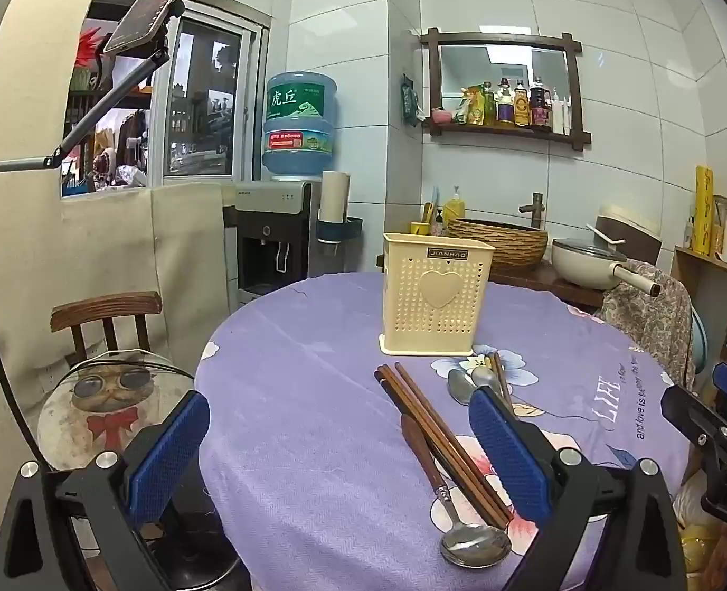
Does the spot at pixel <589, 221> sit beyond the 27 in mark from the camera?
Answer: yes
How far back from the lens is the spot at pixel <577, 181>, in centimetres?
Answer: 111.5 cm
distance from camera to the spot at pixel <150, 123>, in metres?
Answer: 0.754 m
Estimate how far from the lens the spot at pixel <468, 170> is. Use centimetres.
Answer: 133.7 cm
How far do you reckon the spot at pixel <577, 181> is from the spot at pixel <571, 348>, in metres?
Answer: 1.057 m
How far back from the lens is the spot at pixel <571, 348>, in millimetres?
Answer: 450 mm
